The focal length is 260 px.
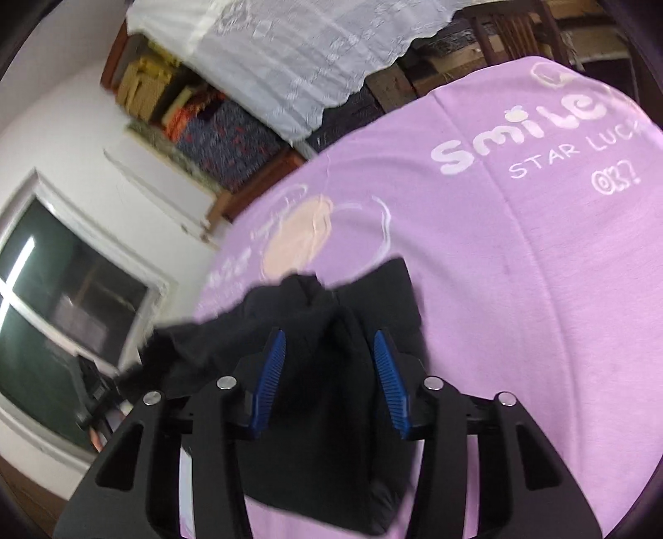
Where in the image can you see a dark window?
[54, 311]

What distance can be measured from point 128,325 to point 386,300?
1.367 meters

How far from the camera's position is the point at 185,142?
1206mm

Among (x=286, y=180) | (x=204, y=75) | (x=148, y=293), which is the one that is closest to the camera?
(x=286, y=180)

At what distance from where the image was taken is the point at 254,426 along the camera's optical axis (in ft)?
0.205

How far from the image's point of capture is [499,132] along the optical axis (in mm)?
220

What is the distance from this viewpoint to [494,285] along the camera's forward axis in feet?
0.521

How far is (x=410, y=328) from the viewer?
0.531ft

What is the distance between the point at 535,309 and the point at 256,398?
16.9 centimetres

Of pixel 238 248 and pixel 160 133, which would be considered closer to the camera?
pixel 238 248

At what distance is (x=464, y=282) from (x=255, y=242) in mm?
428

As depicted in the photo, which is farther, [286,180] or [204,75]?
[204,75]

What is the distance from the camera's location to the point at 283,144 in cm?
119.9

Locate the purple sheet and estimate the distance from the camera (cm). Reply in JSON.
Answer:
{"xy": [518, 311], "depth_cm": 13.6}

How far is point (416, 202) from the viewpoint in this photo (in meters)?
0.259

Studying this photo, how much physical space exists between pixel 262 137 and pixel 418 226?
1.225 meters

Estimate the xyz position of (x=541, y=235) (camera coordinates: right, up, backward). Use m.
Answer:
(0.162, 0.027, -0.143)

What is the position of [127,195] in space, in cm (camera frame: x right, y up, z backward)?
(-110.7, 41.3, -100.8)

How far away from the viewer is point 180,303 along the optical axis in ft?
3.841

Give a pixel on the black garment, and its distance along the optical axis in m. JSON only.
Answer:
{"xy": [385, 290], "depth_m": 0.183}
